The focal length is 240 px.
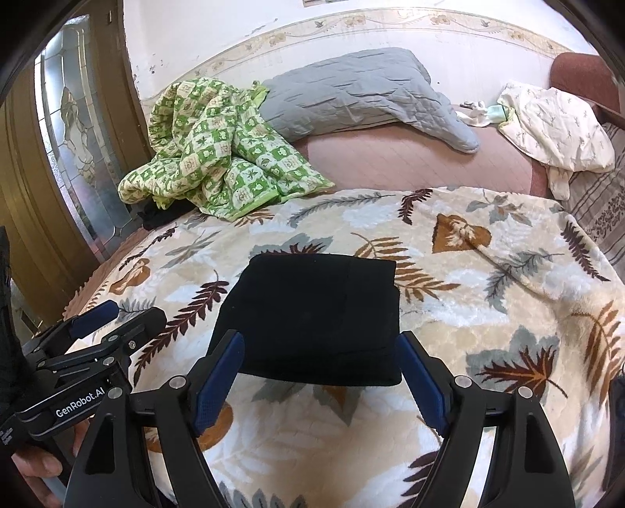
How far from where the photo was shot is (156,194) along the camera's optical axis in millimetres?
543

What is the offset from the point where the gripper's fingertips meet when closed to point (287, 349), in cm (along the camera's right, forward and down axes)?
(-3.2, 9.8, 4.2)

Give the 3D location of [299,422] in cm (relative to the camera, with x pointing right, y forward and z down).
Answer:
(-1.9, 20.1, 14.9)

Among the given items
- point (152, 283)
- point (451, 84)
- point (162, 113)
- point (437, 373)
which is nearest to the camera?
point (437, 373)

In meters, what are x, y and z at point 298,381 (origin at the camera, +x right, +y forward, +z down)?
(-0.022, 0.236, 0.119)

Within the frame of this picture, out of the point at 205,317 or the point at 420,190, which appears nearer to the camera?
the point at 205,317

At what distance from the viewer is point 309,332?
0.236 m

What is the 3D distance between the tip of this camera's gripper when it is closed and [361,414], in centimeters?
13.0

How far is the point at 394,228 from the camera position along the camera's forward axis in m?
0.419

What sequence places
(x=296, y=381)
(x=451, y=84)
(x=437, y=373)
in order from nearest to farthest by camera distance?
(x=437, y=373) < (x=296, y=381) < (x=451, y=84)

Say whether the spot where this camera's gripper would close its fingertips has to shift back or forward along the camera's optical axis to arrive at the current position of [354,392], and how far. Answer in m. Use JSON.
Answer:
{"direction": "forward", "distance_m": 0.090}

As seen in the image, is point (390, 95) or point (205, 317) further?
point (390, 95)

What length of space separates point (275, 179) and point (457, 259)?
17.72 inches

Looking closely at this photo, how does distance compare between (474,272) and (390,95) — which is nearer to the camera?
(474,272)

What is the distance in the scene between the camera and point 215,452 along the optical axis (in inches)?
6.94

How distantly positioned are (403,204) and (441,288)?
243mm

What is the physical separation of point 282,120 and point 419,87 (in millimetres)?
354

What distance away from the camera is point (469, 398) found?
0.204ft

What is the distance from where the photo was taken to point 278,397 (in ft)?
0.739

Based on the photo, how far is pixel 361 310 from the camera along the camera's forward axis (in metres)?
0.241

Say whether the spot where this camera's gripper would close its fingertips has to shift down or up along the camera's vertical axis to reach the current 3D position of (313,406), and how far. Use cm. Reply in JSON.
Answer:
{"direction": "down", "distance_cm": 10.1}

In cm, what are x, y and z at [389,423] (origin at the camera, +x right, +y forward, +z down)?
(6.6, 18.6, 14.5)

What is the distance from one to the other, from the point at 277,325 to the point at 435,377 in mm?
192

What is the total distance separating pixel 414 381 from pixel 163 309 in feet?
1.283

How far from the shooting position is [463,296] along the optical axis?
0.280m

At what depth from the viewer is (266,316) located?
10.07 inches

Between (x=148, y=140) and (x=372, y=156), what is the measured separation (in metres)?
1.177
